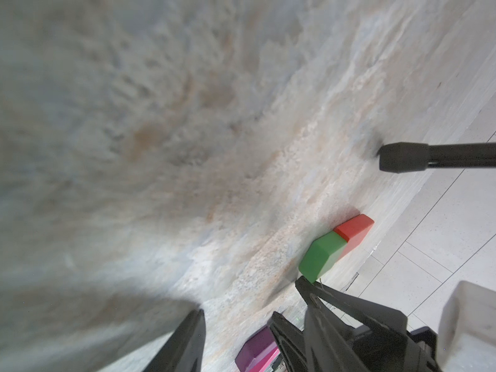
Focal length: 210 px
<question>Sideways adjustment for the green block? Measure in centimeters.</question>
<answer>right 4.9 centimeters</answer>
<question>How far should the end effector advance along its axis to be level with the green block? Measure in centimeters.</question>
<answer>~5.5 centimeters</answer>
